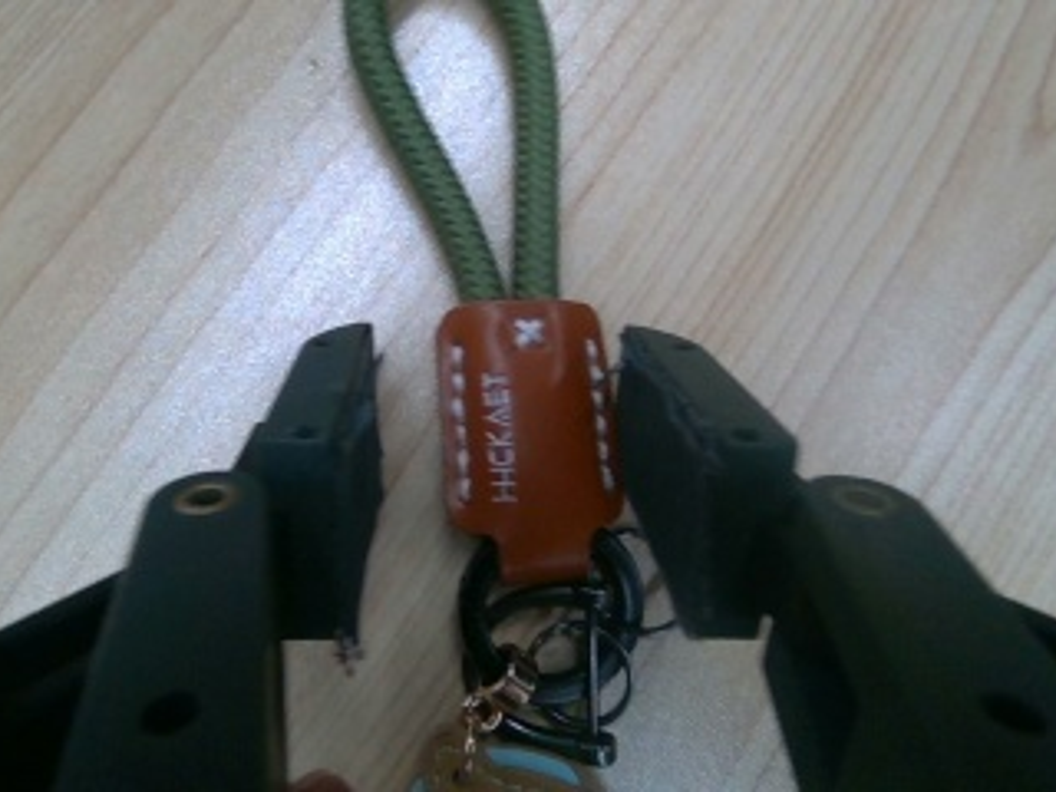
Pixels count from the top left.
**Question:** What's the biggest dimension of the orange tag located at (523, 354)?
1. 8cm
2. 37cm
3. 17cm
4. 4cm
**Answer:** 4

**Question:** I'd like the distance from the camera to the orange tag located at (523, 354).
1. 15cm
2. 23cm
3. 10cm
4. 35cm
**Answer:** 3

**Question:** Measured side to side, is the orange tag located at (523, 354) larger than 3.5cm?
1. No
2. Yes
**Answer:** 1

